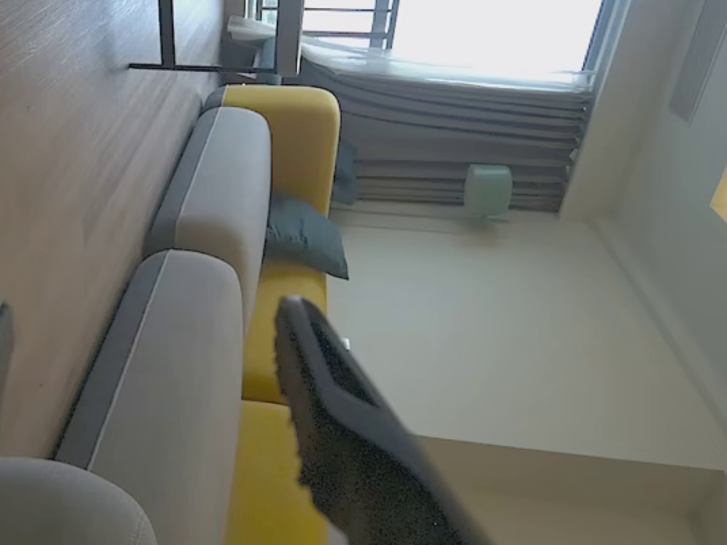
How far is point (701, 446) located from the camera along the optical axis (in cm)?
308.3

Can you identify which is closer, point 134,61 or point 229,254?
point 134,61

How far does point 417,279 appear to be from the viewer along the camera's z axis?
3.637 m

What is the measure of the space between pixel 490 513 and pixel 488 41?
2556 millimetres

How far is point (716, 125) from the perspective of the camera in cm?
360.3

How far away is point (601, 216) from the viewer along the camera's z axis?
443.5cm

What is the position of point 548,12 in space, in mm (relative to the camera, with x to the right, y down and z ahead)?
(991, -1449, 4011)

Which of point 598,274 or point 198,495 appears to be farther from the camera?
point 598,274

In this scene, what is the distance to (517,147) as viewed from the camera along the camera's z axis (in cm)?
416.3

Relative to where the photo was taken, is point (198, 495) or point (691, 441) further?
point (691, 441)

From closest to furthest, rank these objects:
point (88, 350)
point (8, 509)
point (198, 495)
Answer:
point (8, 509) → point (198, 495) → point (88, 350)

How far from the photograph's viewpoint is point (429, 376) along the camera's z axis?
3057 millimetres

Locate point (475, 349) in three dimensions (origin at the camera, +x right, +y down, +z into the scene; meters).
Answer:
(0.470, 0.337, 3.271)

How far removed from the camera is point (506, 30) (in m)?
4.035

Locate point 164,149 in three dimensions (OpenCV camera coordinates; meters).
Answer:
(-0.678, -0.431, 2.213)

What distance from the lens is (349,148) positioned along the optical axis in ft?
13.049

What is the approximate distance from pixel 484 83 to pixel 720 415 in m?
1.937

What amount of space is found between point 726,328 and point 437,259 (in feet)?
4.134

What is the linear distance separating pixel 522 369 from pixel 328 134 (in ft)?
4.391

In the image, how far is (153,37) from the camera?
75.71 inches

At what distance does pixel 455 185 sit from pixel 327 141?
1.338 meters

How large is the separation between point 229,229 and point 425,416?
122.1 centimetres

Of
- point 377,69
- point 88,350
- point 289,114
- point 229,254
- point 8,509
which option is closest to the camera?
point 8,509
